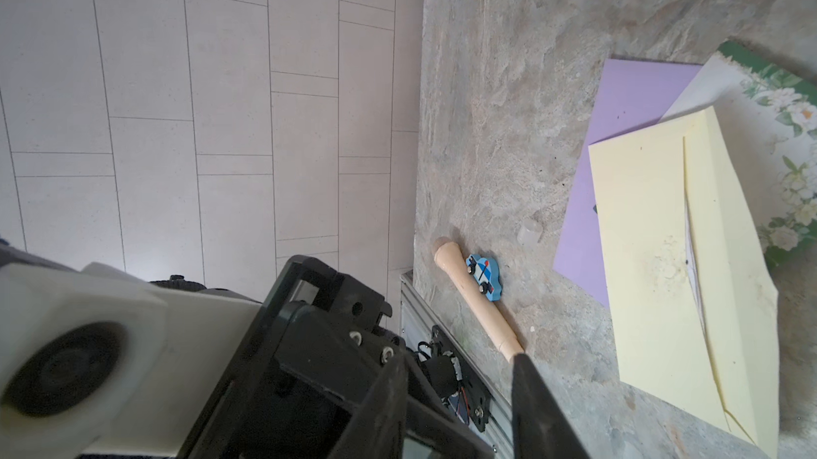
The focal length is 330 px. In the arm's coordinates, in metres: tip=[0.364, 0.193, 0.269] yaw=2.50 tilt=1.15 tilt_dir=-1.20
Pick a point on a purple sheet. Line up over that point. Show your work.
Purple sheet: pixel (642, 86)
Going straight down, the gripper lands at: (761, 286)
Offset right in the picture ≈ -0.091 m
Offset up in the picture ≈ 0.139 m
Picture right, in the arm's axes = (cos(yaw), sin(yaw)) = (cos(2.50), sin(2.50)) = (-0.801, 0.598)
Picture up, in the arm's axes = (-sin(yaw), cos(yaw)) = (-0.598, -0.801)
Move = offset right * picture right + offset up * picture up = -0.091 * (-0.801, 0.598) + 0.139 * (-0.598, -0.801) = (-0.010, -0.166) m
New position = tip + move = (0.364, 0.193) + (-0.010, -0.166) = (0.354, 0.027) m
Distance to move = sqrt((-0.010)^2 + (-0.166)^2) = 0.166 m
Lined up before the move (within 0.02 m)? 0.166 >= 0.02, so no
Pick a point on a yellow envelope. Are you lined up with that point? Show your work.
Yellow envelope: pixel (662, 171)
Going straight down, the gripper lands at: (761, 286)
Offset right in the picture ≈ -0.074 m
Offset up in the picture ≈ 0.067 m
Picture right, in the arm's axes = (cos(yaw), sin(yaw)) = (cos(2.50), sin(2.50)) = (-0.801, 0.598)
Picture up, in the arm's axes = (-sin(yaw), cos(yaw)) = (-0.598, -0.801)
Move = offset right * picture right + offset up * picture up = -0.074 * (-0.801, 0.598) + 0.067 * (-0.598, -0.801) = (0.019, -0.098) m
New position = tip + move = (0.364, 0.193) + (0.019, -0.098) = (0.383, 0.095) m
Distance to move = sqrt(0.019^2 + (-0.098)^2) = 0.100 m
Lined up (within 0.02 m)? 0.100 >= 0.02, so no
